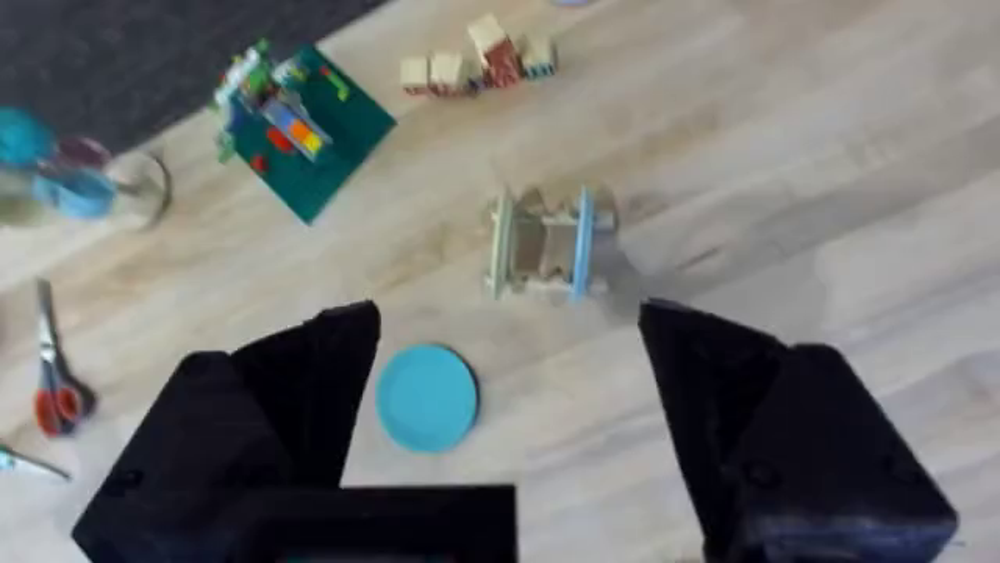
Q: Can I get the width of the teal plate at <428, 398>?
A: I'd say 11.3cm.
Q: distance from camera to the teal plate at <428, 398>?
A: Close to 61.2cm.
